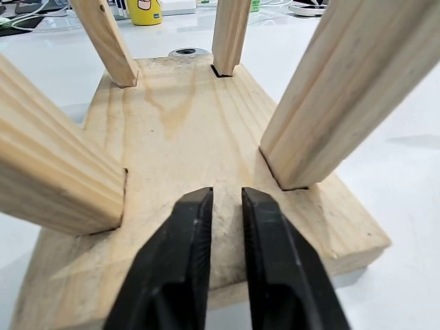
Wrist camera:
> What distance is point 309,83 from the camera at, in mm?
around 87 mm
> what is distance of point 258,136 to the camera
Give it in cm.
around 14.4 cm
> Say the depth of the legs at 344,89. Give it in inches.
around 2.8 in
